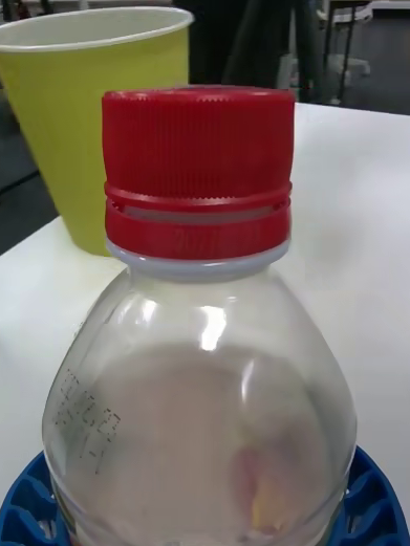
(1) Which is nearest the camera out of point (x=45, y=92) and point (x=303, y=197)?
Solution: Point (x=45, y=92)
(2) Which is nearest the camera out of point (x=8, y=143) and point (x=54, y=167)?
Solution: Point (x=54, y=167)
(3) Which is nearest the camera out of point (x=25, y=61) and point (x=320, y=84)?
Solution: Point (x=25, y=61)
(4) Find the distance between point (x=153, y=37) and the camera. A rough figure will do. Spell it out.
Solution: Fourteen inches
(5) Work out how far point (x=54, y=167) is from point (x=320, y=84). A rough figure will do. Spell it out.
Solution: Forty-two inches
